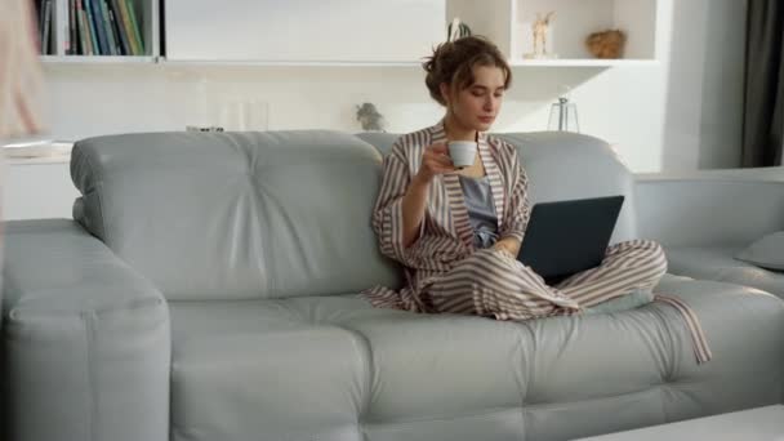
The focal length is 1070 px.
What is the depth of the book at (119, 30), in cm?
382.0
